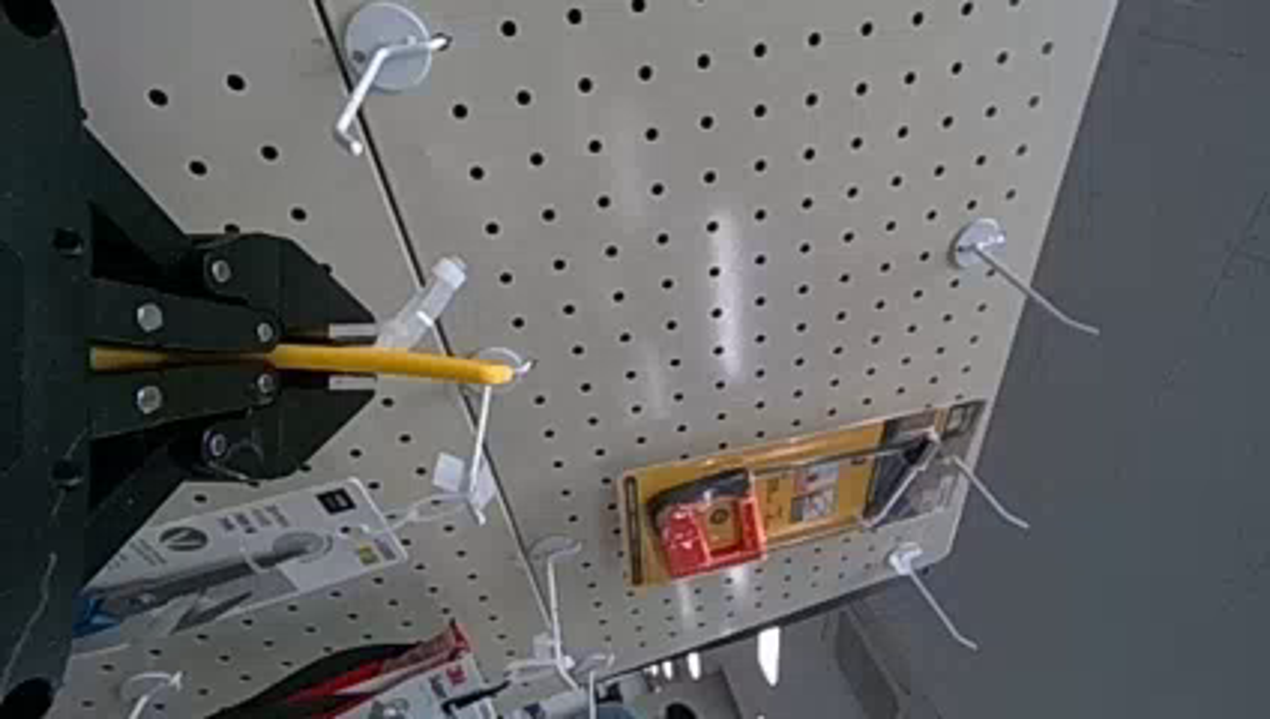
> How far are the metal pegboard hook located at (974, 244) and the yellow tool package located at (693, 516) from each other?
Close to 0.260 metres.
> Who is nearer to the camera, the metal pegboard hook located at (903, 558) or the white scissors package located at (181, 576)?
The white scissors package is closer to the camera.
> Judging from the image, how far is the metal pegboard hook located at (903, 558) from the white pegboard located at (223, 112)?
~0.629 metres
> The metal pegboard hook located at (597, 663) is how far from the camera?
It's 0.588 metres away.
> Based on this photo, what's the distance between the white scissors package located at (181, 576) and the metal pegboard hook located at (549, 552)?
~0.240 metres
